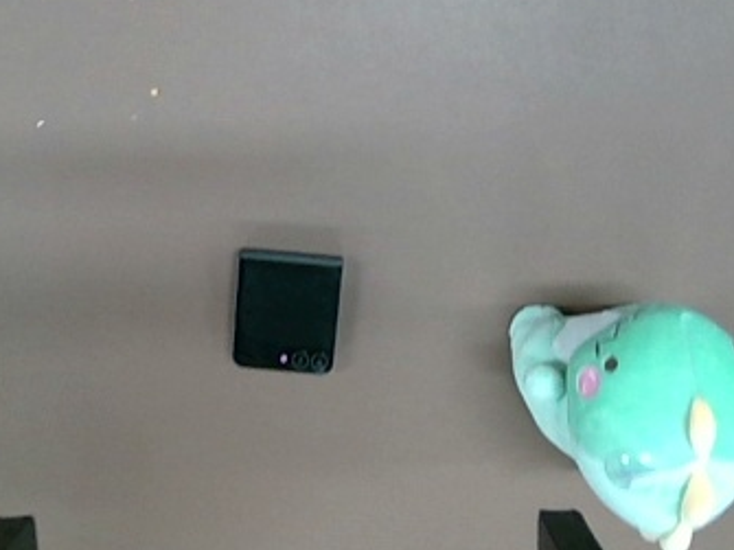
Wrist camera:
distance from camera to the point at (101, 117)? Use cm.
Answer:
Maybe 56.0 centimeters.
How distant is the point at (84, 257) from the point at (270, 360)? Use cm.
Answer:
Somewhere around 14.8 centimeters.
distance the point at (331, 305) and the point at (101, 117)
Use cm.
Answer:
Estimated: 20.1 centimeters.
